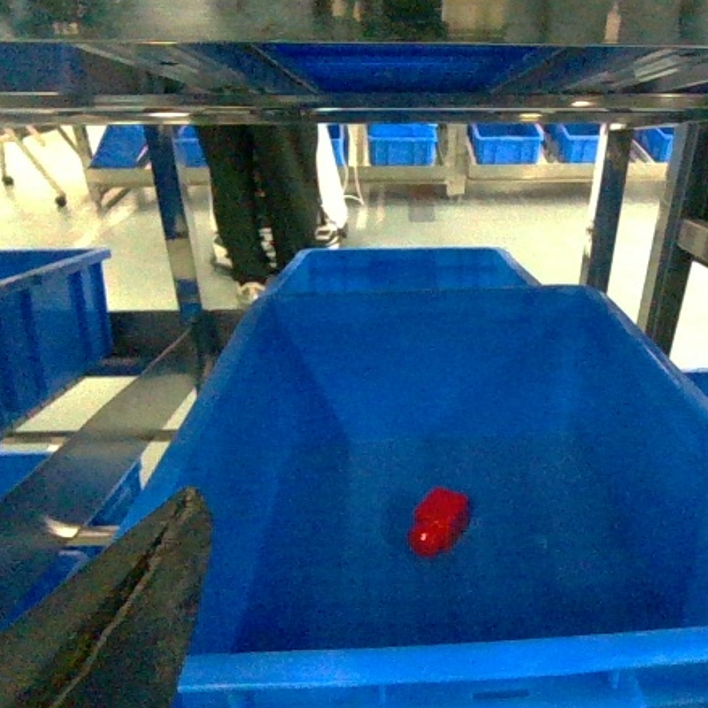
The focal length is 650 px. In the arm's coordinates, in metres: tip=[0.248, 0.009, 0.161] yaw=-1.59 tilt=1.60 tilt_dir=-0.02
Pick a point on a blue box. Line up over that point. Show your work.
Blue box: at (463, 665)
Where the gripper would land: below the image
Gap right in the image ≈ 0.007 m
Gap up in the image ≈ 0.073 m
Image right, in the arm's axes = (cos(yaw), sin(yaw)) = (cos(-1.59), sin(-1.59)) = (-0.019, -1.000)
Image up, in the arm's axes = (-sin(yaw), cos(yaw)) = (1.000, -0.019)
Move = gap right * image right + gap up * image up = 0.007 * (-0.019, -1.000) + 0.073 * (1.000, -0.019) = (0.073, -0.008) m
New position = tip + move = (0.248, 0.009) + (0.073, -0.008) = (0.321, 0.001) m
Distance to move = sqrt(0.073^2 + (-0.008)^2) = 0.073 m
Lined up to begin with (within 0.02 m)? 0.073 >= 0.02, so no
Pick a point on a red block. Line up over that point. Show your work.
Red block: at (439, 520)
Where the gripper would land: below the image
Gap right in the image ≈ 0.004 m
Gap up in the image ≈ 0.328 m
Image right, in the arm's axes = (cos(yaw), sin(yaw)) = (cos(-1.59), sin(-1.59)) = (-0.019, -1.000)
Image up, in the arm's axes = (-sin(yaw), cos(yaw)) = (1.000, -0.019)
Move = gap right * image right + gap up * image up = 0.004 * (-0.019, -1.000) + 0.328 * (1.000, -0.019) = (0.328, -0.010) m
New position = tip + move = (0.248, 0.009) + (0.328, -0.010) = (0.576, -0.001) m
Distance to move = sqrt(0.328^2 + (-0.010)^2) = 0.328 m
Lined up to begin with (within 0.02 m)? 0.328 >= 0.02, so no
